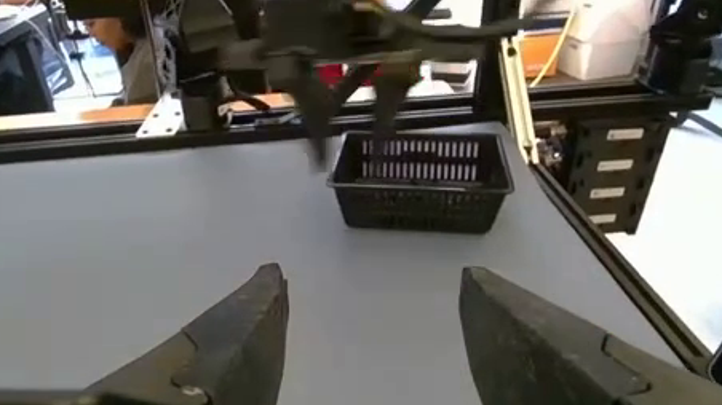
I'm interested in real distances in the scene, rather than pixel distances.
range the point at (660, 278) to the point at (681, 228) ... 12.9 inches.
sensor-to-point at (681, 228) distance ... 73.5 inches.
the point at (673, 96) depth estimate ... 27.2 inches.
